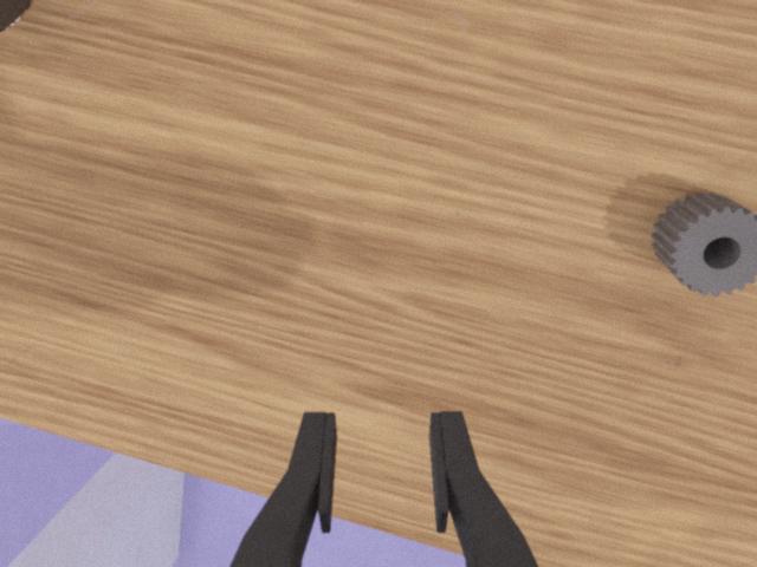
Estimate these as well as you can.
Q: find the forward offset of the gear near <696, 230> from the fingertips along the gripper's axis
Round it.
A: approximately 0.06 meters
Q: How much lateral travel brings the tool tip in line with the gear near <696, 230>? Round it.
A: right 0.10 meters
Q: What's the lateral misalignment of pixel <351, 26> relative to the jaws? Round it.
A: left 0.01 meters
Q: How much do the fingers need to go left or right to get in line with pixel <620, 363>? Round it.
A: right 0.10 meters
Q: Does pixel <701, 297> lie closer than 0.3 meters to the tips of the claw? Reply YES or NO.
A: YES
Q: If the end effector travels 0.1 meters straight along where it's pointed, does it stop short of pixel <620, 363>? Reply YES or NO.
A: NO
